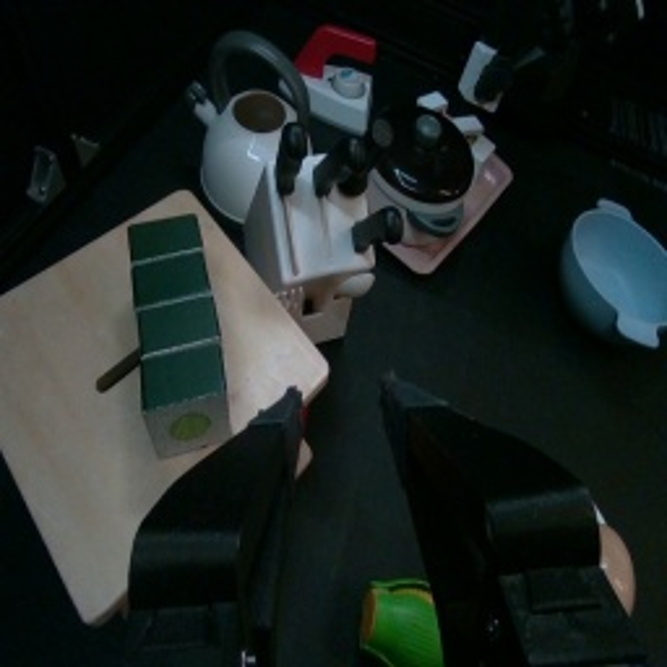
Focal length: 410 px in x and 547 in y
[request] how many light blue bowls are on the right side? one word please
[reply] one
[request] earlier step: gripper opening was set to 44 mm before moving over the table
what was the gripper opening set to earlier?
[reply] 44 mm
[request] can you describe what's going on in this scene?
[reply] a dark gripper is reaching over a black surface with a bunch of toy-looking kitchen items on it. there's a light wooden board with a green-topped block on the left, and a kettle, a knife block and a lidded pot further back. a light blue bowl sits off to the right and something bright green is near the bottom.
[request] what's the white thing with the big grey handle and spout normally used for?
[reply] boiling water
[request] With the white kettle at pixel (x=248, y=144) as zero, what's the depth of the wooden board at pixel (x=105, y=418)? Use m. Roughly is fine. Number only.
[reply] -0.15
